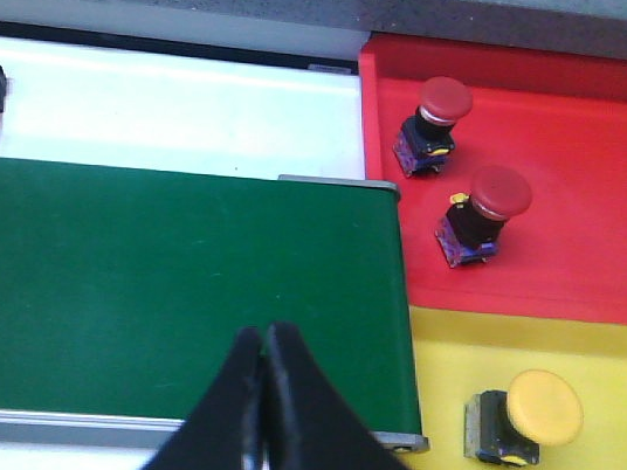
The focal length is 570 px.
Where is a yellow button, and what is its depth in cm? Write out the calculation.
Location: (545, 413)
Endpoints: (507, 407), (581, 407)
Span in pixels = 581 − 507 = 74 px
Real span ≈ 3.8 cm
Depth = focal length × real span / span in pixels = 570 × 3.8 / 74 = 29.3 cm
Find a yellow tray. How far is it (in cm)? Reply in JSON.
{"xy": [468, 352], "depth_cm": 38.0}
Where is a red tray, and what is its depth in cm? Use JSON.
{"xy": [556, 116], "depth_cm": 50.3}
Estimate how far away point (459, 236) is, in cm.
39.6
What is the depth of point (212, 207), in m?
0.345
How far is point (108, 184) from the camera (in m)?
0.347
